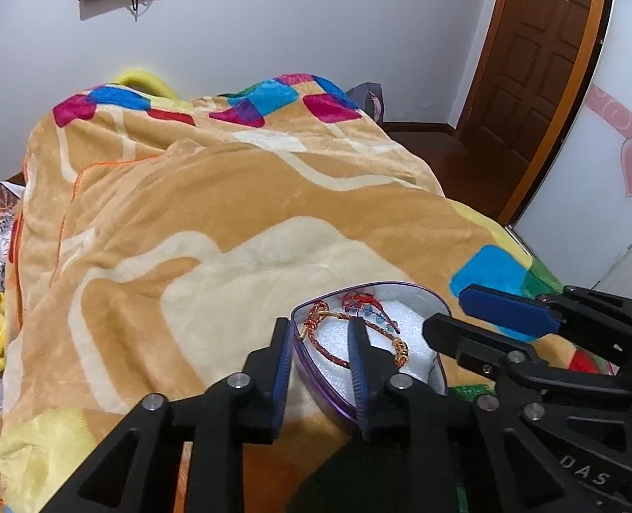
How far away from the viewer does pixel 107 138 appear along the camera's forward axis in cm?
35.2

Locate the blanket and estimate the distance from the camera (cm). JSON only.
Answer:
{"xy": [190, 215], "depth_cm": 22.9}

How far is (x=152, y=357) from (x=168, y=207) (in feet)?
0.43

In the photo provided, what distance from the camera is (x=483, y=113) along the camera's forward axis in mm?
1572

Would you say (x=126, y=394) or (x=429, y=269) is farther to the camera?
(x=429, y=269)

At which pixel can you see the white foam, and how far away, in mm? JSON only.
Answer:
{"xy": [407, 325], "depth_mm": 176}

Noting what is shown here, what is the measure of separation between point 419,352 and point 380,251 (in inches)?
4.14

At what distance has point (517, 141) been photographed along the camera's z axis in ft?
4.59

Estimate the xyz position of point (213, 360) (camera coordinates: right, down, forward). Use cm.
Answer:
(-6.6, 6.7, 16.7)

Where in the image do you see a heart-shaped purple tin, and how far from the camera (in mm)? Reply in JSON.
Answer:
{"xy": [316, 386], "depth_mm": 142}

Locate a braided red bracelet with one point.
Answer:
(328, 351)

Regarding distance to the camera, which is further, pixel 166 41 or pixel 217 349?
pixel 166 41

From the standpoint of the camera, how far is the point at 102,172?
33.7 cm

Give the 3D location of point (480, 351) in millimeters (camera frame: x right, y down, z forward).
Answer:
(67, 39, 98)

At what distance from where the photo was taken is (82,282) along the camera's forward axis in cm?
17.6

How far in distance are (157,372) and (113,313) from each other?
56 millimetres

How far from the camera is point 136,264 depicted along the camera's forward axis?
20.1 centimetres

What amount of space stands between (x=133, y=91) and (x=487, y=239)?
735 millimetres

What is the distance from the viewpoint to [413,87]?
155.1 cm

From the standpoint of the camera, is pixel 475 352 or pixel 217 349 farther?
pixel 217 349

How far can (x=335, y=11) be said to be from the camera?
1018 mm
